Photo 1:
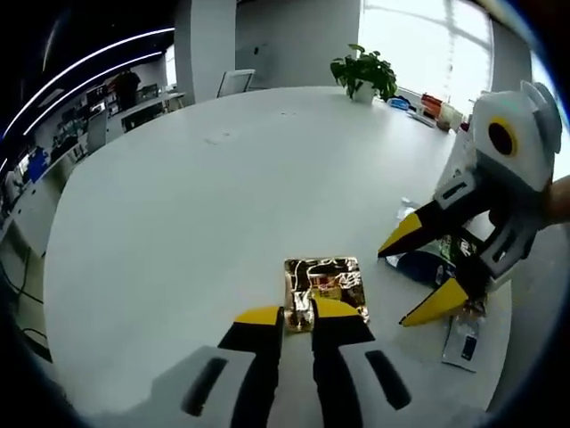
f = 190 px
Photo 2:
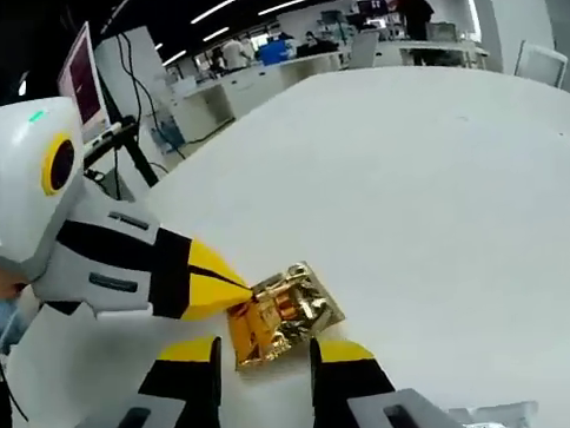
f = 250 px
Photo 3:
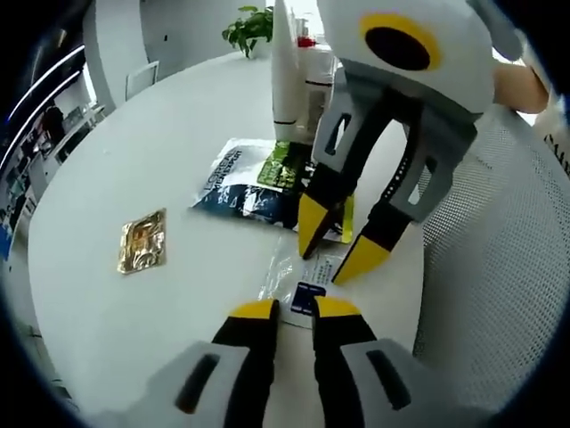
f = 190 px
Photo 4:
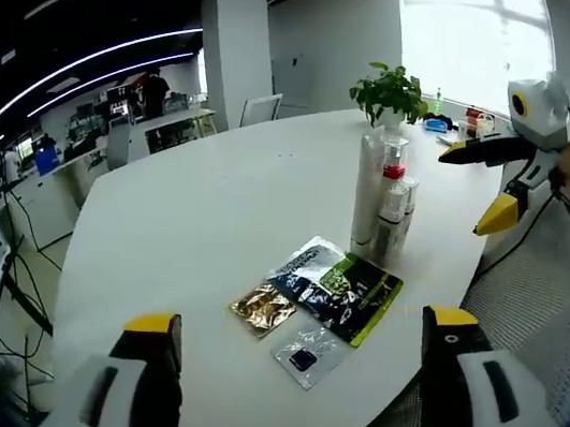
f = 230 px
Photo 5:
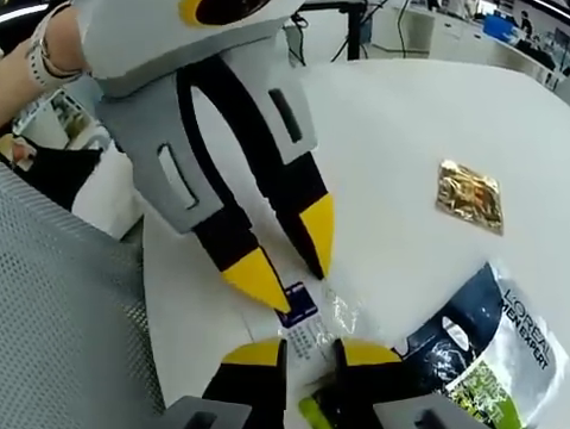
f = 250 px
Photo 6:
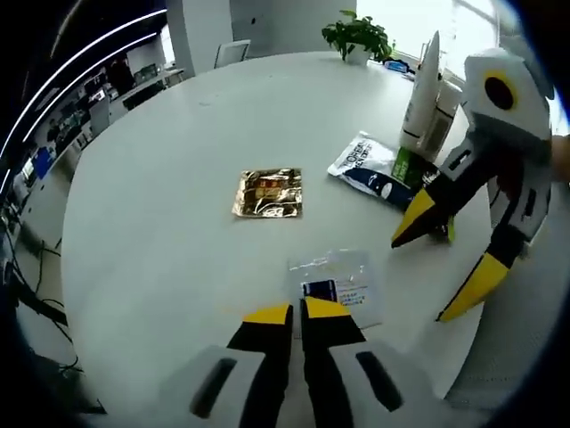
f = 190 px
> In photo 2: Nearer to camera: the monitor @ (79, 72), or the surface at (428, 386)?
The surface at (428, 386).
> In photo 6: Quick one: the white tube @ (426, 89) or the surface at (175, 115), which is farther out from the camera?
The surface at (175, 115).
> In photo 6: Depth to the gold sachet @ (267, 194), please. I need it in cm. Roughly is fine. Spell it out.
Eighteen centimetres.
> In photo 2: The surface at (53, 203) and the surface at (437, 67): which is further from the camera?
The surface at (437, 67).
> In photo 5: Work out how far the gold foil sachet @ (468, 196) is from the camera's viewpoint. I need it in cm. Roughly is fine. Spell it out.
Seventeen centimetres.
